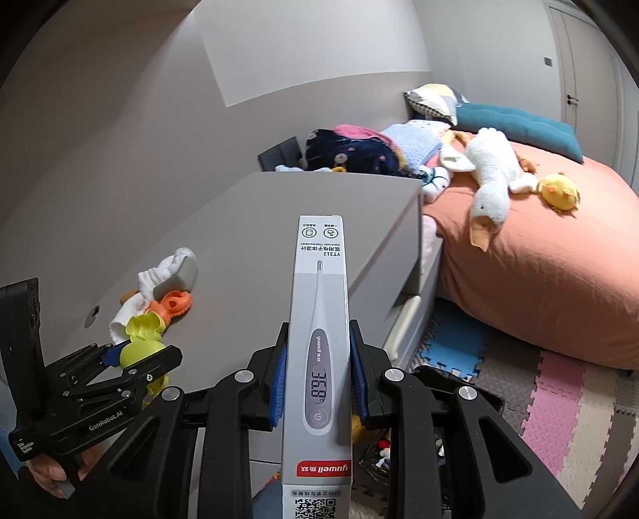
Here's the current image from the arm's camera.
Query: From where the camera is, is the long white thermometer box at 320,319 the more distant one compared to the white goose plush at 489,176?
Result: No.
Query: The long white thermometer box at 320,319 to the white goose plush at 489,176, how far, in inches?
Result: 37.5 inches.
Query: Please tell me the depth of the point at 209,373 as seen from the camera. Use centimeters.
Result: 22.1 centimeters.
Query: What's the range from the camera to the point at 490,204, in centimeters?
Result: 60.9 centimeters.
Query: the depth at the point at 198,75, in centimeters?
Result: 42.4 centimeters.
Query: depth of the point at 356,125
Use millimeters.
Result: 1015 millimeters.
